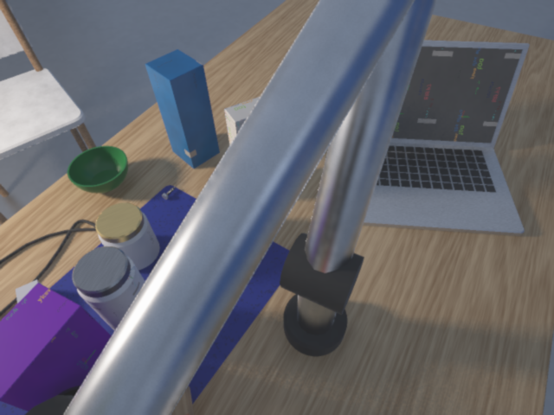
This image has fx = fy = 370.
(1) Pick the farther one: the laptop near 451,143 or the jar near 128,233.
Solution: My answer is the laptop.
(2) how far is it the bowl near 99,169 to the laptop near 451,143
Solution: Estimated: 27.8 inches.
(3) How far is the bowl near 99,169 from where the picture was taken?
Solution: The depth is 29.2 inches.
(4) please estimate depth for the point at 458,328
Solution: I'd say 21.2 inches.
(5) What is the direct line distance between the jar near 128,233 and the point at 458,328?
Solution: Approximately 19.4 inches.
